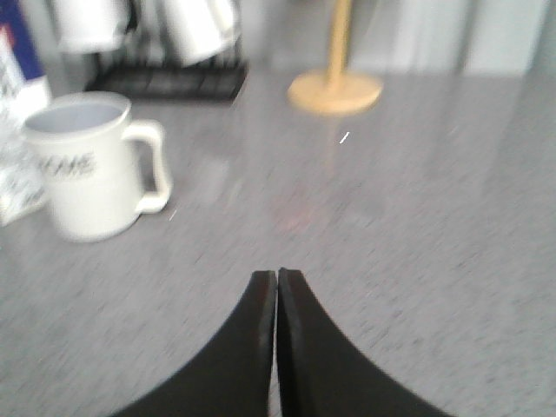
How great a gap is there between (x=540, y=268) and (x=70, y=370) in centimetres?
34.2

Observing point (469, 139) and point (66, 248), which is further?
point (469, 139)

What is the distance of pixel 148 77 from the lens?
2.273 ft

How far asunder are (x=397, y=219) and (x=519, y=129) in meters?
0.254

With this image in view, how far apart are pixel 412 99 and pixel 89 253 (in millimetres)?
463

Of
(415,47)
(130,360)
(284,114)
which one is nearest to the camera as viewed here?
(130,360)

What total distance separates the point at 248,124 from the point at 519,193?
32.0 centimetres

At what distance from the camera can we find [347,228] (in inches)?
14.85

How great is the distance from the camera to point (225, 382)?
2.53 inches

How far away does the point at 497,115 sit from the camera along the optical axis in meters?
0.553

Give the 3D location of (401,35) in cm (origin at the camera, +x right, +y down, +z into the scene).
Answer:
(19.6, -25.3, 66.7)

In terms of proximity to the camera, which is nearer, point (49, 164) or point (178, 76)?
point (49, 164)

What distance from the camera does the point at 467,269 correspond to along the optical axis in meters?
0.332

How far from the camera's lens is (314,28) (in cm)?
70.8

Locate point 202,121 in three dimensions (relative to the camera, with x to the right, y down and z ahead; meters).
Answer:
(-0.097, -0.103, 0.573)

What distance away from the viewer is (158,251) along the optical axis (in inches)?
14.10

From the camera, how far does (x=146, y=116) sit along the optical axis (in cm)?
58.6

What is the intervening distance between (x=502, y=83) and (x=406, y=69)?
5.62 inches

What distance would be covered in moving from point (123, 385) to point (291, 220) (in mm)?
191

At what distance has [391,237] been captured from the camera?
0.366 metres

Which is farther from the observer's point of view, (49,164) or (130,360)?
(49,164)

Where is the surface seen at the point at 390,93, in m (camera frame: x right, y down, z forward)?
(0.167, -0.152, 0.622)

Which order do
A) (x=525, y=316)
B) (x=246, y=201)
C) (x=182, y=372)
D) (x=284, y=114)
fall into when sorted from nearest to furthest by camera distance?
(x=182, y=372) → (x=525, y=316) → (x=246, y=201) → (x=284, y=114)
